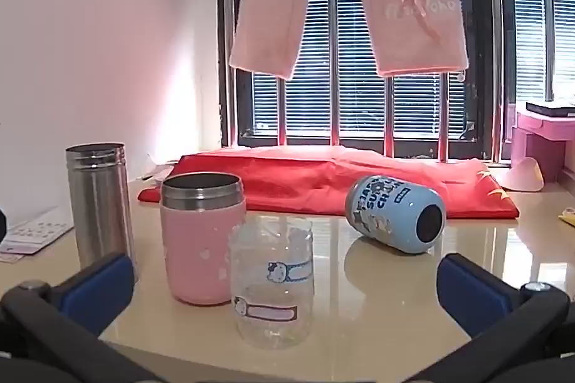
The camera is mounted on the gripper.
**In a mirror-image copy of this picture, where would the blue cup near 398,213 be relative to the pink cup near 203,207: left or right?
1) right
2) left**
2

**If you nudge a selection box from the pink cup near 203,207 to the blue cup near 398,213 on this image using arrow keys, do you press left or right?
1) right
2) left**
1

